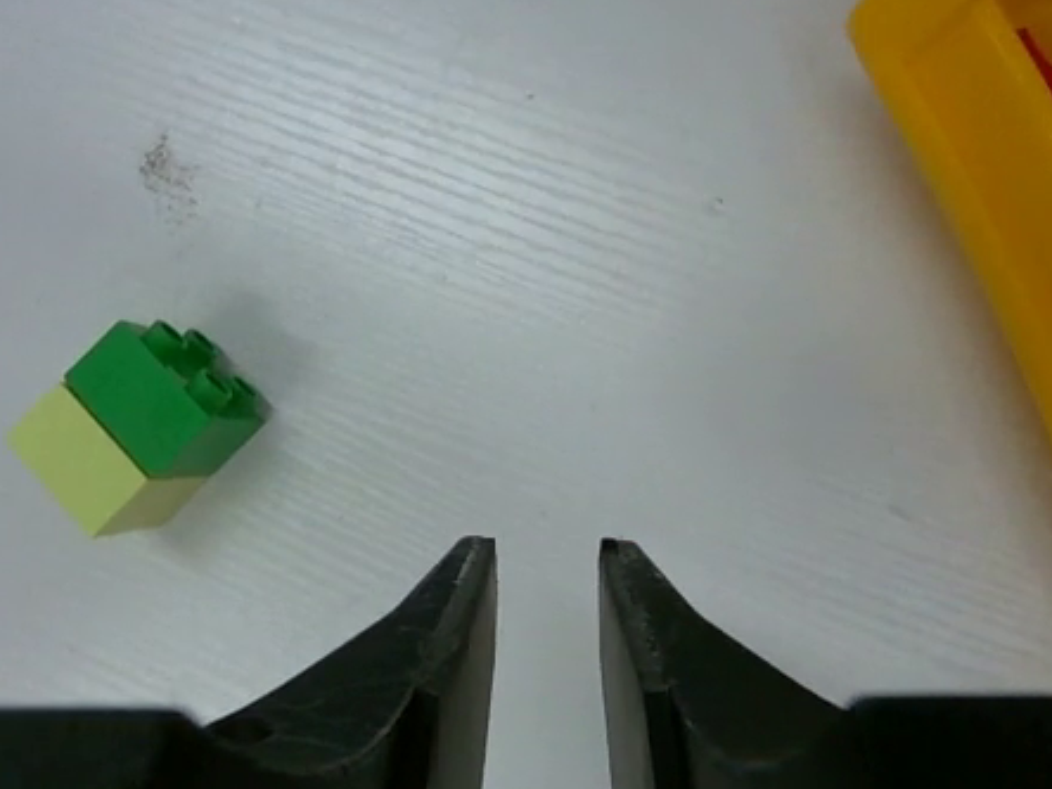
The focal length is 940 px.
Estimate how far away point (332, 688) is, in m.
0.087
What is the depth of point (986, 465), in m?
0.218
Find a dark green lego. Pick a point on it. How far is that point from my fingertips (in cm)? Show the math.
Where the fingertips would meet: pixel (544, 558), depth ≈ 14.9 cm
Dark green lego: pixel (159, 389), depth ≈ 20.7 cm
Forward = object depth - fingertip depth = 20.7 - 14.9 = 5.8 cm
Right of the fingertips ≈ -8.5 cm
Down from the fingertips ≈ -2.9 cm
Total distance = √(forward² + right² + down²) = √(5.8² + (-8.5)² + (-2.9)²) = 10.7 cm
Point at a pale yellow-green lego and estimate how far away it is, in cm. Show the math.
Location: (60, 441)
Edge pixels: (19, 422), (168, 520)
Size in the image = √((168 - 19)² + (520 - 422)²) = 178 px
Actual size ≈ 4.0 cm
Depth = focal length × actual size / size in the image = 940 × 4.0 / 178 = 21.1 cm
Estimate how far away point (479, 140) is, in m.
0.230
